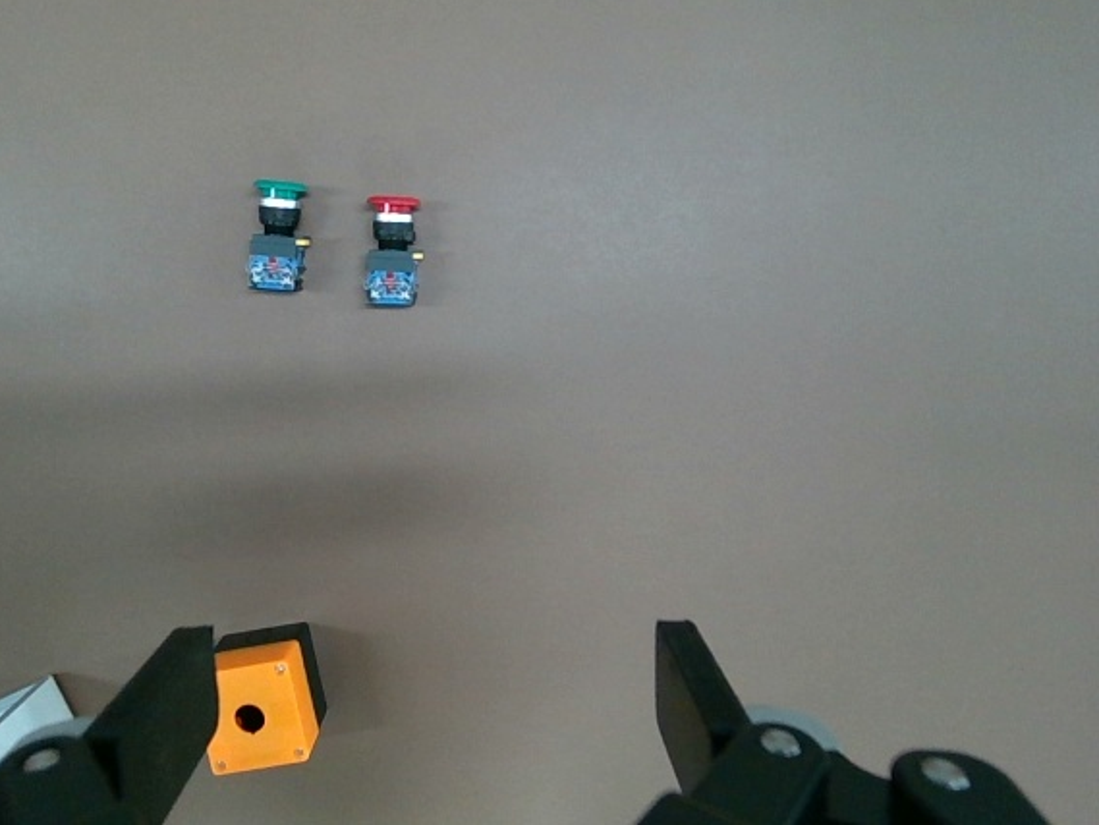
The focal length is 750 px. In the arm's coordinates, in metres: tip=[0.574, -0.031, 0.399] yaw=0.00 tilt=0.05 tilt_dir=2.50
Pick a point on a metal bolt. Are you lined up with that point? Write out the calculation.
Metal bolt: pixel (941, 771)
Where the gripper would land: (487, 396)
Error right in the picture ≈ 0.071 m
Error up in the picture ≈ 0.013 m (as if seen from straight overhead; perspective puts the point's pixel below the landing spot)
Picture right, in the arm's axes = (cos(yaw), sin(yaw)) = (cos(0.00), sin(0.00)) = (1.000, 0.000)
Picture up, in the arm's axes = (-sin(yaw), cos(yaw)) = (0.000, 1.000)
Move = error right × picture right + error up × picture up = 0.071 × (1.000, 0.000) + 0.013 × (0.000, 1.000) = (0.071, 0.013) m
New position = tip + move = (0.574, -0.031) + (0.071, 0.013) = (0.645, -0.018) m
Distance to move = √(0.071² + 0.013²) = 0.072 m
Lined up (within 0.02 m)? 0.072 ≥ 0.02, so no
